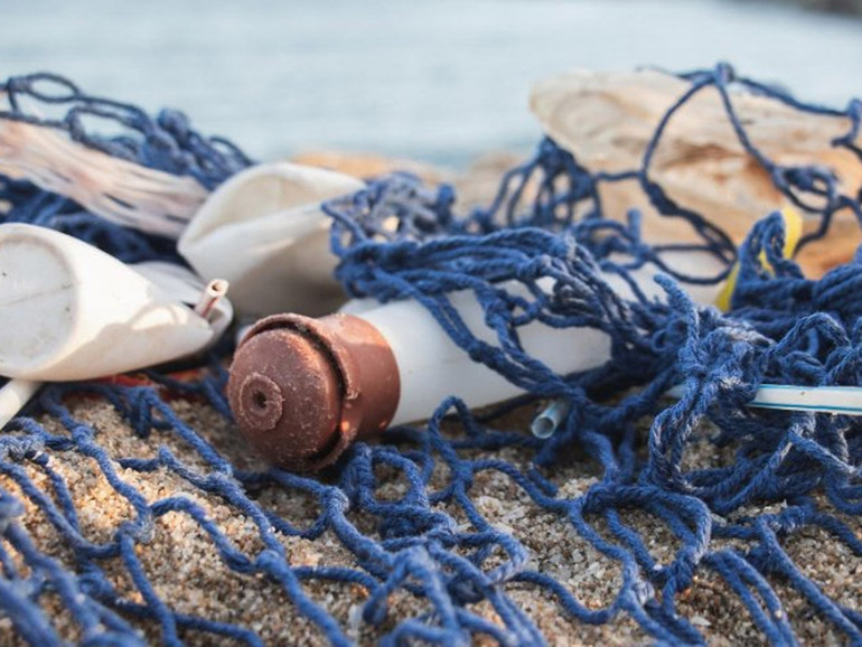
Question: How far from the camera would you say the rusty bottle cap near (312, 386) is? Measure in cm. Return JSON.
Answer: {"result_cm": 35.6}

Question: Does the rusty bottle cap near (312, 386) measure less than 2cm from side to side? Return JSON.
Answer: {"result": false}

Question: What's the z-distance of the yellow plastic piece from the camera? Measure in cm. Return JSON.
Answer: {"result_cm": 43.0}

